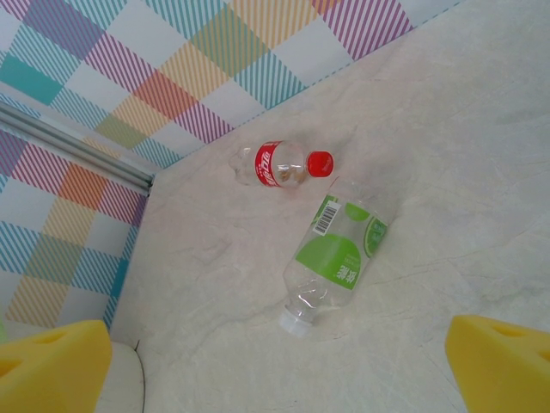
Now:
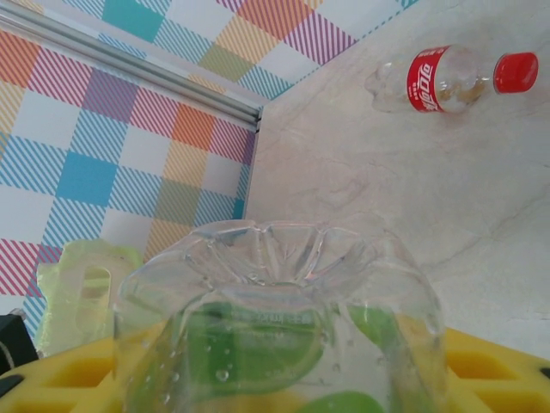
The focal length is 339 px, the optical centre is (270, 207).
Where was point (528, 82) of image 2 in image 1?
[326, 170]
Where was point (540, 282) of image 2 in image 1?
[334, 311]
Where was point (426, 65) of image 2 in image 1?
[266, 152]
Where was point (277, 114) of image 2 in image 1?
[166, 182]
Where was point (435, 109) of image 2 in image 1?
[274, 185]
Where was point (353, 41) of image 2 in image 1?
[231, 128]
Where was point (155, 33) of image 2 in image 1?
[52, 97]
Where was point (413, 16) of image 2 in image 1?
[271, 117]
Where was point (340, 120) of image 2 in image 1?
[216, 190]
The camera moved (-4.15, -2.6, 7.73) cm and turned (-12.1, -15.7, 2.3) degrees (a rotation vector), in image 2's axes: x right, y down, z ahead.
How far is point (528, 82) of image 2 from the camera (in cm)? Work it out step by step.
Same point in image 1: (326, 170)
Lens distortion: small
Without the rotation = (326, 170) rotated by (12.1, 15.7, -2.3) degrees = (431, 83)
Disparity in x = 431 − 528 = -97 px
Pixels from centre = 431 − 270 = 161 px
Depth = (focal length × move right − pixels from centre × move ahead) / disparity = (339 × (-4.15) − 161 × 7.73) / (-97) = (-1406.85 − 1244.53) / (-97) = -2651.38 / (-97) = 27.3 cm
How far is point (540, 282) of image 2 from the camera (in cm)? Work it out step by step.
Same point in image 1: (334, 311)
Lens distortion: small
Without the rotation = (334, 311) rotated by (12.1, 15.7, -2.3) degrees = (436, 237)
Disparity in x = 436 − 540 = -104 px
Pixels from centre = 436 − 270 = 166 px
Depth = (focal length × move right − pixels from centre × move ahead) / disparity = (339 × (-4.15) − 166 × 7.73) / (-104) = (-1406.85 − 1283.18) / (-104) = -2690.03 / (-104) = 25.9 cm
